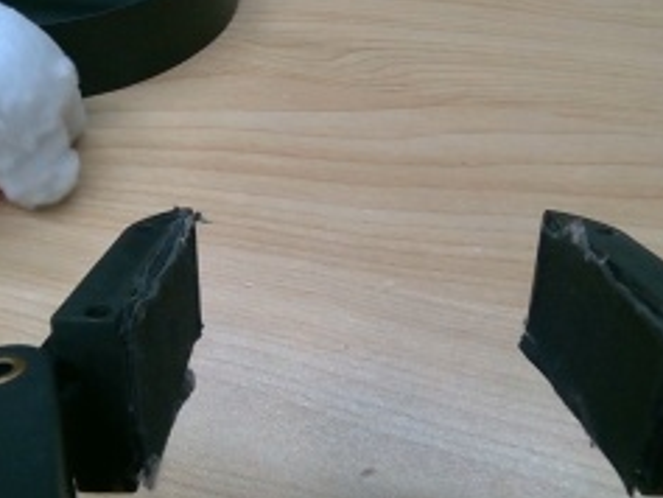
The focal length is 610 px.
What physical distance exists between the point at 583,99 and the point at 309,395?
15.3 cm

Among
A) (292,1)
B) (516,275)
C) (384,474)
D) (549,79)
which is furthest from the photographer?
(292,1)

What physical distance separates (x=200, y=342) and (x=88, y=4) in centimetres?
18.1

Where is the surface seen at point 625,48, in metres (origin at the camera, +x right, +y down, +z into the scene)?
(0.118, -0.081, 0.245)

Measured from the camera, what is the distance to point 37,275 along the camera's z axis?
0.164m

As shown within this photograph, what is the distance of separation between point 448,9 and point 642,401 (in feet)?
0.739

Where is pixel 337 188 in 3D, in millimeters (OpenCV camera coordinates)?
(2, -19, 189)

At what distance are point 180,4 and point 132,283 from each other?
0.172m

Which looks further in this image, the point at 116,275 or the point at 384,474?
the point at 384,474

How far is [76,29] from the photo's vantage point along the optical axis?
196 mm

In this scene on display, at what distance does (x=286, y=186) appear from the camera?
0.189 meters

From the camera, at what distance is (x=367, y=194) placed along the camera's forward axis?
188mm

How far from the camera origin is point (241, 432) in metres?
0.138

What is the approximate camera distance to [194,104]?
0.703ft

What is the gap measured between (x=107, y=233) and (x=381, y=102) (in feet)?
0.345

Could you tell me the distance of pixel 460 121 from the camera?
21.2 centimetres

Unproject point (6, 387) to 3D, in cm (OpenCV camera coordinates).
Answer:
(-3.3, 1.4, 6.1)

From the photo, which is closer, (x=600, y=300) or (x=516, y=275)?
(x=600, y=300)

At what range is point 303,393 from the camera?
145 millimetres

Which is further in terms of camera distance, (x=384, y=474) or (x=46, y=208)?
(x=46, y=208)

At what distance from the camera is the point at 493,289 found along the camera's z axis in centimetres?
16.5

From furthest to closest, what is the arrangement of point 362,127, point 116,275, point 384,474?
point 362,127, point 384,474, point 116,275

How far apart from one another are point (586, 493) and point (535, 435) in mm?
15
